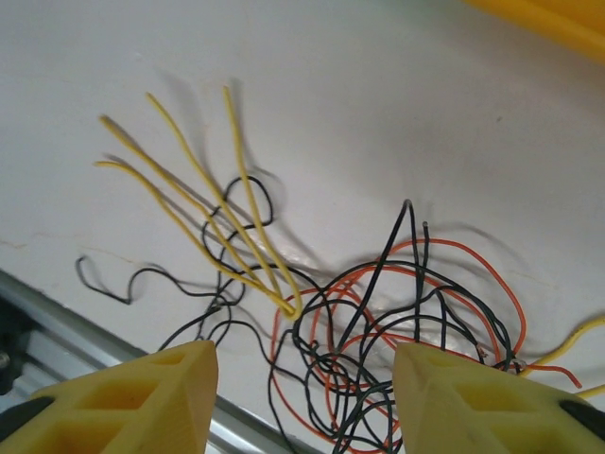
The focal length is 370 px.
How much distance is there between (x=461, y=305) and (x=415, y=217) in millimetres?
48

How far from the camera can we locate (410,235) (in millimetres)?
173

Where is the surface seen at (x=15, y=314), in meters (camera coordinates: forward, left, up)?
(0.253, 0.196, -0.060)

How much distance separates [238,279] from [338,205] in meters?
0.062

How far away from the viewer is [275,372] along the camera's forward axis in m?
0.210

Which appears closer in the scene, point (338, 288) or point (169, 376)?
point (169, 376)

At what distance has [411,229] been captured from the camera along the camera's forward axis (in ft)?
0.558

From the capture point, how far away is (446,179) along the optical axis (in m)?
0.164

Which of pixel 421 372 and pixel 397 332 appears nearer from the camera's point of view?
pixel 421 372

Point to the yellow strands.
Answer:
(195, 200)

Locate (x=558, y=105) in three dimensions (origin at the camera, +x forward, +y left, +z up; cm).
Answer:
(14.7, -10.3, 4.8)

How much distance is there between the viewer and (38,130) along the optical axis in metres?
0.214

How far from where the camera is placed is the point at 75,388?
6.7 cm

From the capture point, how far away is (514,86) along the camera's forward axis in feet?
0.488

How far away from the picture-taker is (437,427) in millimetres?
66

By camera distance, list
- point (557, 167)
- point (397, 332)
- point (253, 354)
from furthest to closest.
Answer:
point (253, 354) > point (397, 332) > point (557, 167)

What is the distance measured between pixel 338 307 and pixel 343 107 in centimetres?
9.8

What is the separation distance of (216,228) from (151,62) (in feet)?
0.294
